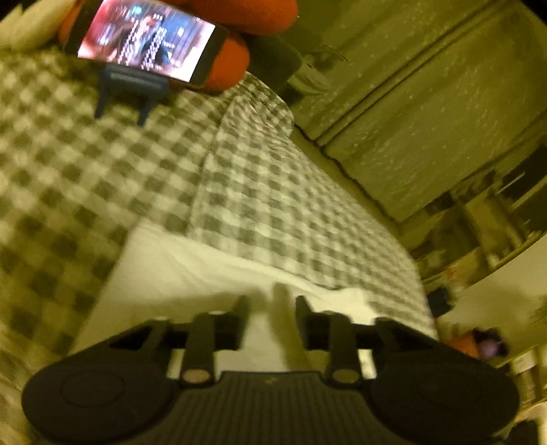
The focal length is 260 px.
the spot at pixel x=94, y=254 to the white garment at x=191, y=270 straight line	7 cm.
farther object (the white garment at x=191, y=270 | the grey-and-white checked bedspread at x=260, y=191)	The grey-and-white checked bedspread.
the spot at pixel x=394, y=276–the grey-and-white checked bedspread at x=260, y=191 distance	33 cm.
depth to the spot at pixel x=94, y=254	15 cm.
